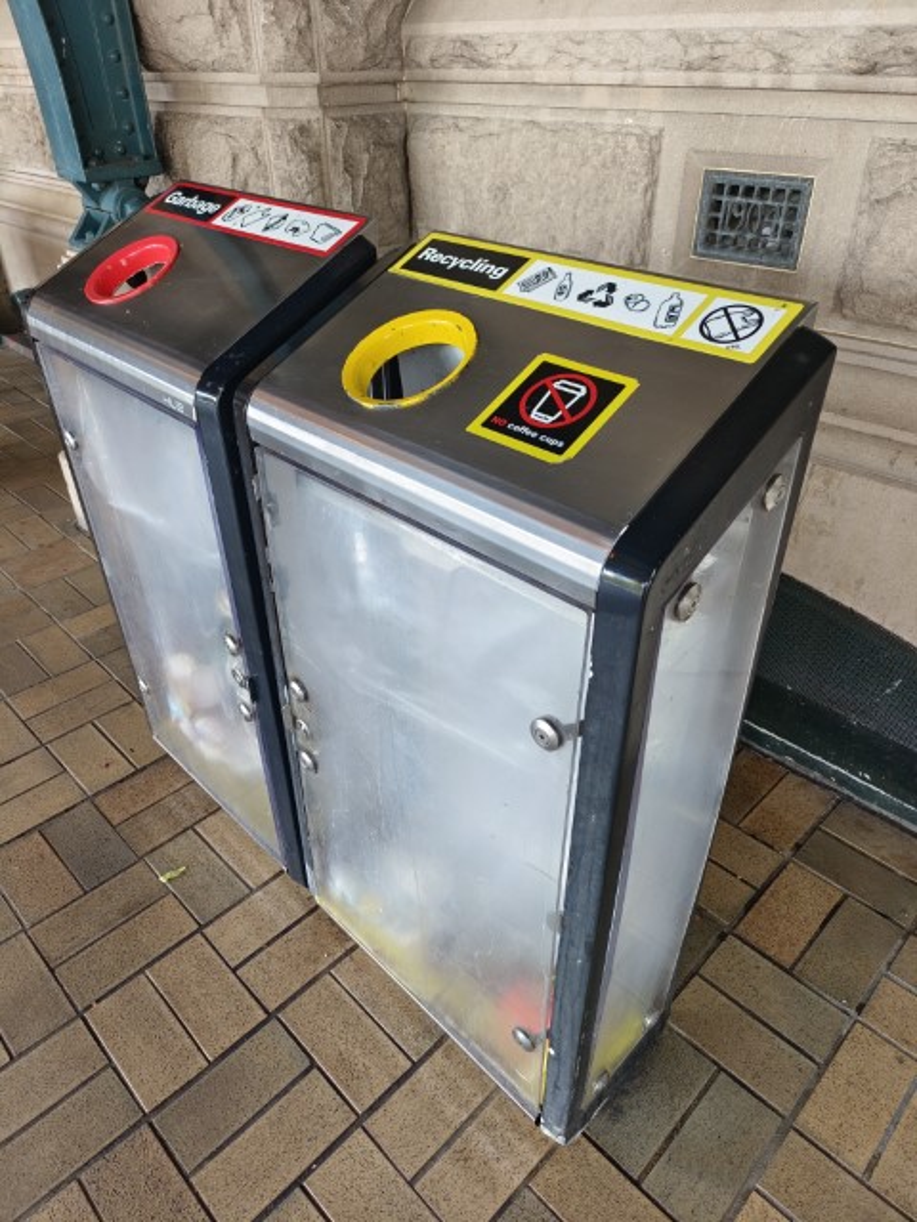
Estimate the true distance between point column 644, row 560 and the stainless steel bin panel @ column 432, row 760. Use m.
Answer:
0.55 metres
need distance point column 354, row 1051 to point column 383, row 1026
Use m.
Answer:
0.07 metres
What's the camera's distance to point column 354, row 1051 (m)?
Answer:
2.05 metres
